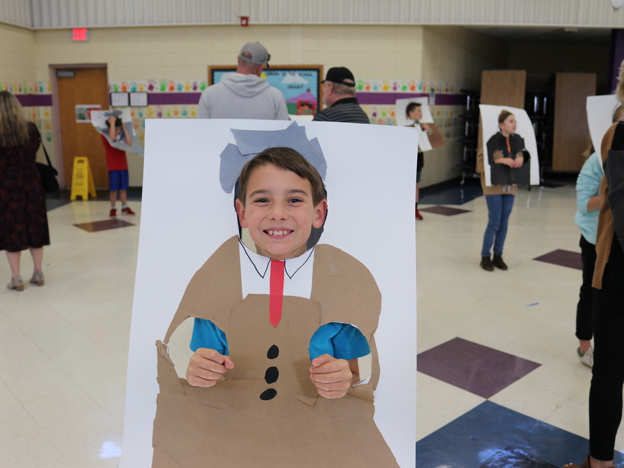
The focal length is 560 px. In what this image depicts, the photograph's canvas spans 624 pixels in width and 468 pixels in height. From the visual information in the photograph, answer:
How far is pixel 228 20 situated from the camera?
7668 millimetres

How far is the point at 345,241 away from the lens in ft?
3.34

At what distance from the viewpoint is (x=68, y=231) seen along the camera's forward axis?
5.67 metres

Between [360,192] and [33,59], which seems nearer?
[360,192]

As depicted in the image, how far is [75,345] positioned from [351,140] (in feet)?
7.91

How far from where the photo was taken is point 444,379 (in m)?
2.51

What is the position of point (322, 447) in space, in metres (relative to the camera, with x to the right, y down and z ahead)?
(0.02, 0.36, 0.95)

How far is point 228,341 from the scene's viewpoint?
0.98m

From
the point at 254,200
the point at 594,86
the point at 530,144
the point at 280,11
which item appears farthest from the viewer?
the point at 594,86

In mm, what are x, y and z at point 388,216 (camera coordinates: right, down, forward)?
(139, -33, 1020)

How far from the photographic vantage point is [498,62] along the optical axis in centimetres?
1116

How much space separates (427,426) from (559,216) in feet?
16.6

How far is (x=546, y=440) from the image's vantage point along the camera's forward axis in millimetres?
2048

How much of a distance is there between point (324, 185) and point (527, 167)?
345cm

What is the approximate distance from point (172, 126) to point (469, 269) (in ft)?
11.7

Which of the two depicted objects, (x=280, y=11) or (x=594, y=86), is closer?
(x=280, y=11)

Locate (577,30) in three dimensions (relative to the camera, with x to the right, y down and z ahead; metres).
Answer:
(4.16, -3.19, 8.70)

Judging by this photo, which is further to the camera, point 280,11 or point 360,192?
point 280,11

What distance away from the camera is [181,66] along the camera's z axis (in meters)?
7.99

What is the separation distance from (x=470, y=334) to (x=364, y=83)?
5.53 meters

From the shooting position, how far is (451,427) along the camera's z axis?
2130 mm

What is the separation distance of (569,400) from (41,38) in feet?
27.7

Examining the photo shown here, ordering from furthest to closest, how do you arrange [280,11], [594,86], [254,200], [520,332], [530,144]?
[594,86], [280,11], [530,144], [520,332], [254,200]
